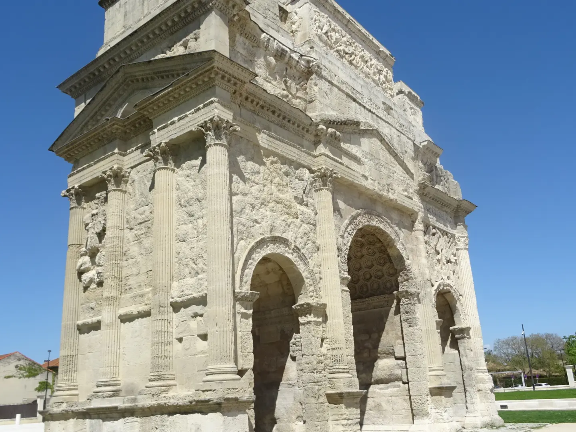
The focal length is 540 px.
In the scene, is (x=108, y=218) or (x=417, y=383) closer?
(x=108, y=218)

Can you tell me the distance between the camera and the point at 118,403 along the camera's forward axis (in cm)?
1022

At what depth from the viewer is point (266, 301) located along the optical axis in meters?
13.1

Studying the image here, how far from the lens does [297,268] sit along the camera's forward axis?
37.9 ft

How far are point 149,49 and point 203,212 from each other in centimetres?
485

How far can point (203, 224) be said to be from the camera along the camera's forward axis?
10.2 m

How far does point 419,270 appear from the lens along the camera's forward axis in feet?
53.0

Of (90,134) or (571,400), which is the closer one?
(90,134)

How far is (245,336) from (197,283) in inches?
51.3

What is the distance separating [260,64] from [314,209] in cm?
365

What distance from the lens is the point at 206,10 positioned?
1128 cm

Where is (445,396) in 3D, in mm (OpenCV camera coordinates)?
(4428, 5066, 15005)

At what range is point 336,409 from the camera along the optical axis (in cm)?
1102

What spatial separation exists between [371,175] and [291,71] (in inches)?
142

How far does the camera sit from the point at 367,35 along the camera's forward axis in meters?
17.5

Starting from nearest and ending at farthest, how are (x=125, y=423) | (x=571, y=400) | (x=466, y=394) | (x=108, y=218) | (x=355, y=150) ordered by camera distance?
(x=125, y=423)
(x=108, y=218)
(x=355, y=150)
(x=466, y=394)
(x=571, y=400)

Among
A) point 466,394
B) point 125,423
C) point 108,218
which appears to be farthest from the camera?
point 466,394

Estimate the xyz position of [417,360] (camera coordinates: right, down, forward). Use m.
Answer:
(3.59, 4.00, 14.84)

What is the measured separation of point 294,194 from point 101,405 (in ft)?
19.1

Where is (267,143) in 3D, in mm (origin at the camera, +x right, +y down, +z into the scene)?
(-456, -1571, 11659)

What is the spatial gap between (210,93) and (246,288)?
12.6 feet

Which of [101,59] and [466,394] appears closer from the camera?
[101,59]

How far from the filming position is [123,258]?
38.2 feet
